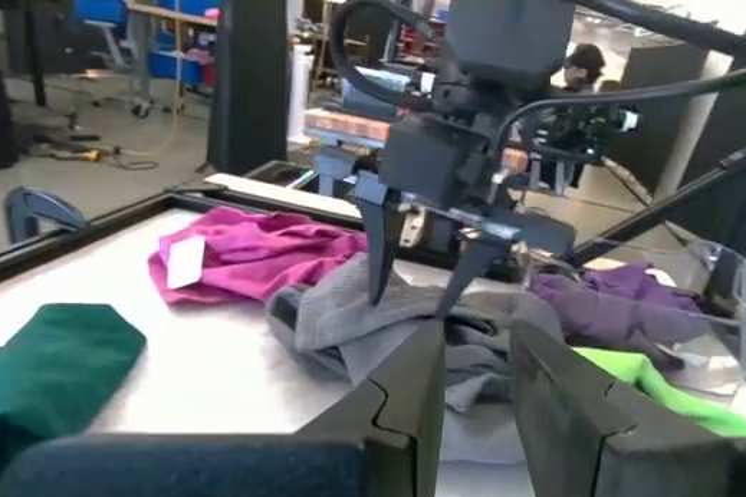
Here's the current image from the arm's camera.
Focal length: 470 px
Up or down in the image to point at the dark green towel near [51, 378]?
down

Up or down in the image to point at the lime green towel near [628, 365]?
down

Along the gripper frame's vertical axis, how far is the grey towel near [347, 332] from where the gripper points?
down by 11.7cm

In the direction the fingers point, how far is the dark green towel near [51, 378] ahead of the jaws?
12.5cm

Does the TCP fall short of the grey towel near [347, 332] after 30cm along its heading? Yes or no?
no

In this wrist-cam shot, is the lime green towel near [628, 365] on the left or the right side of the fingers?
right

